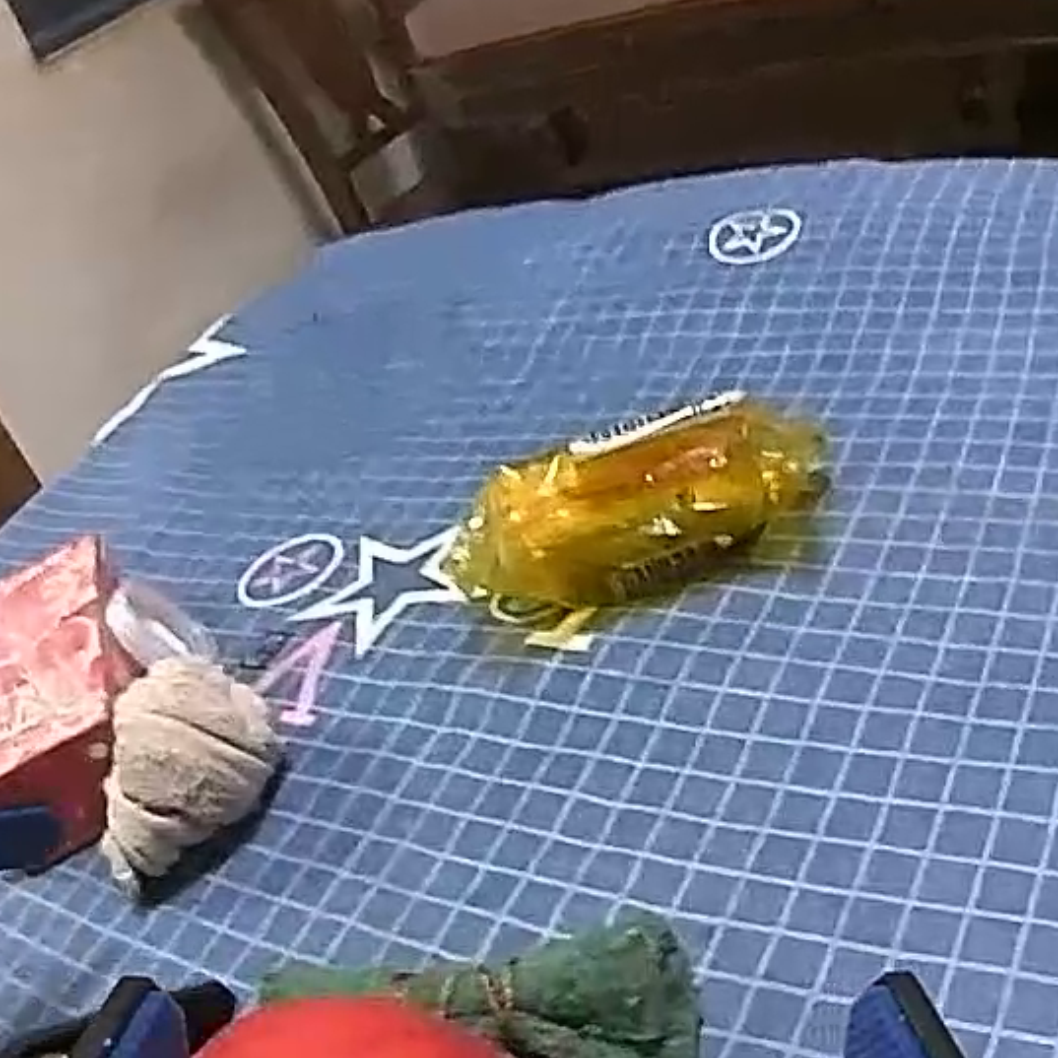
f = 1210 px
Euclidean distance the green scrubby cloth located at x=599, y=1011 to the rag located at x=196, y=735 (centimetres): 14.4
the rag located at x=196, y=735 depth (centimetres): 31.7
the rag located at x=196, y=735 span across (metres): 0.054
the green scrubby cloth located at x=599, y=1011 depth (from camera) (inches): 8.9
